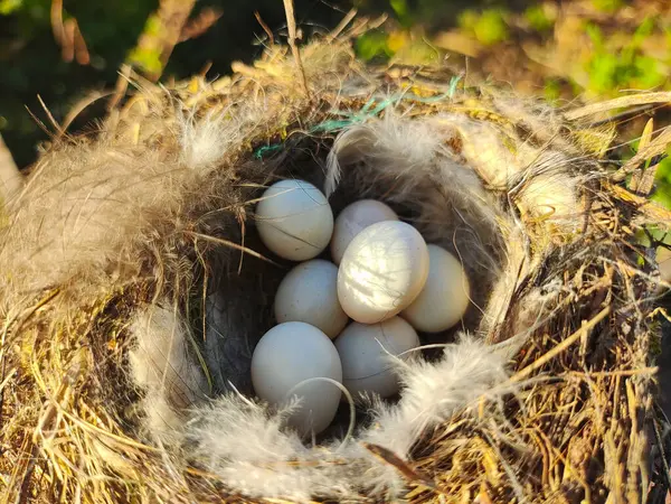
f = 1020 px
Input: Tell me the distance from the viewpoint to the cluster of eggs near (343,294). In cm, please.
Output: 17.5 centimetres.
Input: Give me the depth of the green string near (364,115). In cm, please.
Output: 18.4 centimetres.
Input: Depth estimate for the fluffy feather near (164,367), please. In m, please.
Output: 0.160 metres.
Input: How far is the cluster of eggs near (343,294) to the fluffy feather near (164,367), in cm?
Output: 3.4 centimetres.
